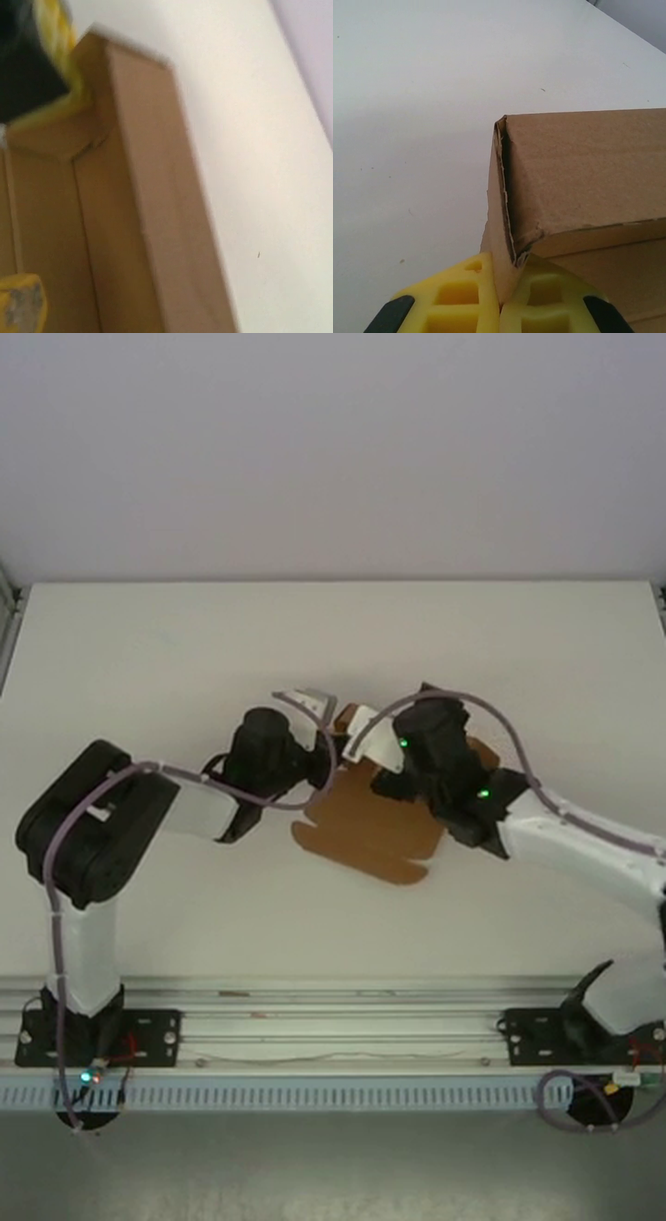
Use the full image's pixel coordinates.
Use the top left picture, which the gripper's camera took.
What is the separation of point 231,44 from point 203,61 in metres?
0.060

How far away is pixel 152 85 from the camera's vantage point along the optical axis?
0.160 meters

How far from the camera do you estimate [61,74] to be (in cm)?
15.3

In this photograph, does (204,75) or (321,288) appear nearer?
(204,75)

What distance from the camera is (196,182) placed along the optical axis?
159 millimetres

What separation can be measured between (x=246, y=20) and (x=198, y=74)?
0.135 metres

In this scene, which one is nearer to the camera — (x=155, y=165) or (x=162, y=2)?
(x=155, y=165)

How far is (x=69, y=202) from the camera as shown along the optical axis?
0.781 ft

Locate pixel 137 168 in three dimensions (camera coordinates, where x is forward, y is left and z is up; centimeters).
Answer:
(13.9, 1.1, -0.1)

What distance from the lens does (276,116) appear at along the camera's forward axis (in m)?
0.418

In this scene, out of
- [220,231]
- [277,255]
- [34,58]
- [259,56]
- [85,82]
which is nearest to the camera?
[34,58]

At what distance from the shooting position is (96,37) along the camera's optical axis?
0.150 meters

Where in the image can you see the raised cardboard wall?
(151, 219)

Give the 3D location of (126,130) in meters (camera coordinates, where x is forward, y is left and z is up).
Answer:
(0.141, 0.016, 0.015)

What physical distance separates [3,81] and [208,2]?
295 millimetres

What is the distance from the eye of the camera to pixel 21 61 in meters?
0.141

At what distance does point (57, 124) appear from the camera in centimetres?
20.2

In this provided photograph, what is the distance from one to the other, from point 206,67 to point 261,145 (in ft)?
0.356
